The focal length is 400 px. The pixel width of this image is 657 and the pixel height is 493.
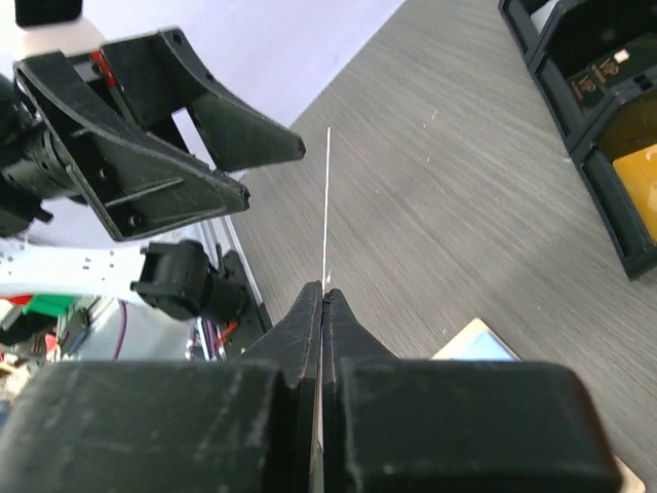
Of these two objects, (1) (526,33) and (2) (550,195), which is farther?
(1) (526,33)

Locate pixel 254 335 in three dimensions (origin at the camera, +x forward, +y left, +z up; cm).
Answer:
(52.6, 9.9, -11.7)

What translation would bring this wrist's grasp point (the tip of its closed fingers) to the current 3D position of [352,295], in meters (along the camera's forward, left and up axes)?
(0.316, -0.029, -0.039)

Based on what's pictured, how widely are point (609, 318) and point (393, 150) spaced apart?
309 mm

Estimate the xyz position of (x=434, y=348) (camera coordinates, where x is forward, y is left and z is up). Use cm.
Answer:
(37.9, -9.9, -9.7)

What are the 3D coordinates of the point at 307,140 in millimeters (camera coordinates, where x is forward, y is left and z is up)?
(647, 36, 170)

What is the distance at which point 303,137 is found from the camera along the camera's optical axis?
2.165 feet

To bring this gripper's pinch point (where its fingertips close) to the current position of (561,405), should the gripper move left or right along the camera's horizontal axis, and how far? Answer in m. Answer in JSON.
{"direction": "right", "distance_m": 0.022}

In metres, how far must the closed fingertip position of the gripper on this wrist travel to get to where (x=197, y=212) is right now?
0.101

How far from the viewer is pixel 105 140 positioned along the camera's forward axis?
0.206m

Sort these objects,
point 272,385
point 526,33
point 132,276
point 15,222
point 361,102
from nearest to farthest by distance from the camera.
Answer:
1. point 272,385
2. point 15,222
3. point 526,33
4. point 132,276
5. point 361,102

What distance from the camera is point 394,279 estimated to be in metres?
0.437

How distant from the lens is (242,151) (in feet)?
0.902

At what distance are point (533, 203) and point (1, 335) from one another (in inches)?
59.26

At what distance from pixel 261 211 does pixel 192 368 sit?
2.049 feet

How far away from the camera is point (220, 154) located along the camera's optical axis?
282 millimetres

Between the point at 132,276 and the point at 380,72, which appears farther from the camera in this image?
the point at 380,72

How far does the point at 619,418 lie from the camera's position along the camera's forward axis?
0.909ft

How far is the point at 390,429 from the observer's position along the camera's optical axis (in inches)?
1.23

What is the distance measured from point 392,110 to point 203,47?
1.065 feet

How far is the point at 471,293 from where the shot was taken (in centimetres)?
37.9

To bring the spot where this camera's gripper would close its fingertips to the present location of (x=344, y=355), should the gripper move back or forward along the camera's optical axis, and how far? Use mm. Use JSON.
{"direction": "back", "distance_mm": 67}

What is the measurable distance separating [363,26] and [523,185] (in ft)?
1.534

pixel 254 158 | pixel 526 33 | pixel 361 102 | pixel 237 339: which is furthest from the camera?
pixel 361 102

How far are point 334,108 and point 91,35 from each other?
1.435 ft

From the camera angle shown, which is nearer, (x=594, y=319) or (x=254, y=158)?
(x=254, y=158)

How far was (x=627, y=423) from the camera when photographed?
27.3 centimetres
